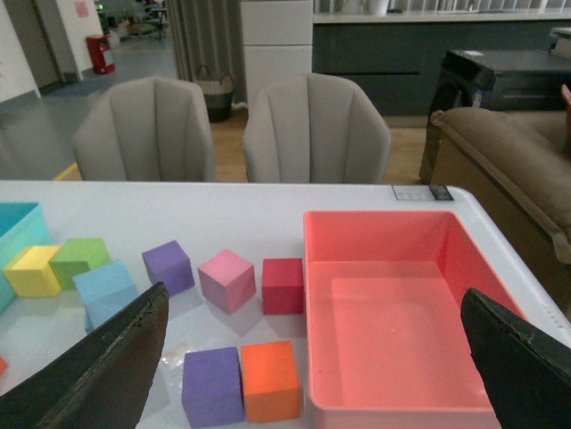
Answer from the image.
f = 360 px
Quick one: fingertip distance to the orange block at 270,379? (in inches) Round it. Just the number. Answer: 12
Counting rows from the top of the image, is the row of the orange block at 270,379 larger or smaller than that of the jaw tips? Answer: larger
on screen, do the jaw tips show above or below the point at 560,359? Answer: above
